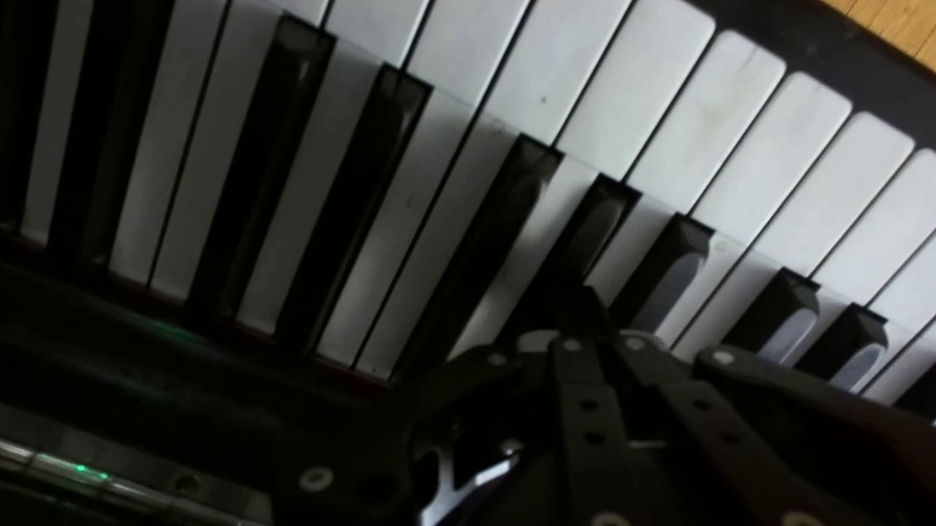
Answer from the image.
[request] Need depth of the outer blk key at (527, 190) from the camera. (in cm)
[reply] 15.2
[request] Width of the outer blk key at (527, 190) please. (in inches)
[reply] 0.6
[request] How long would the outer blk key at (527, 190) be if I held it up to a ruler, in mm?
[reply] 84
